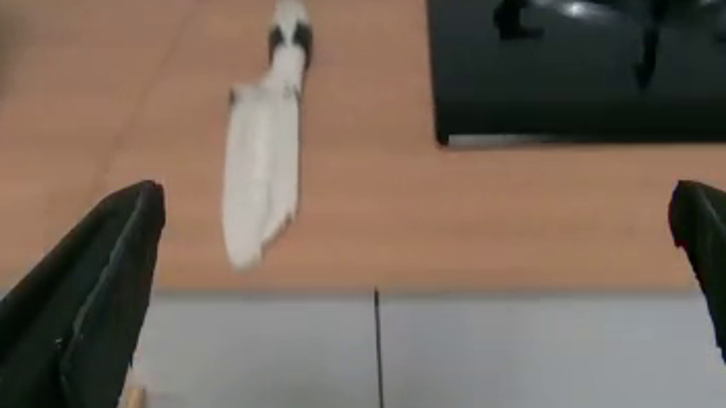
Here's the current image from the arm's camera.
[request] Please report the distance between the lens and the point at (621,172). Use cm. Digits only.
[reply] 34
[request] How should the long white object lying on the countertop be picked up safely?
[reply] It should be grasped gently by its narrow end, with care taken in case the wider part has a sharp edge.
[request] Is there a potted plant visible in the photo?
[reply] No, there is not.
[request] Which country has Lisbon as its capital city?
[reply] Lisbon is the capital city of Portugal.
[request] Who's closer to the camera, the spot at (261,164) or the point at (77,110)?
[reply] spot at (261,164)
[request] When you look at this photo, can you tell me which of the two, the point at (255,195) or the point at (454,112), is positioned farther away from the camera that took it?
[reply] point at (454,112)
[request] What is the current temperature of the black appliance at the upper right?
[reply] The temperature of the appliance cannot be determined from the photo.
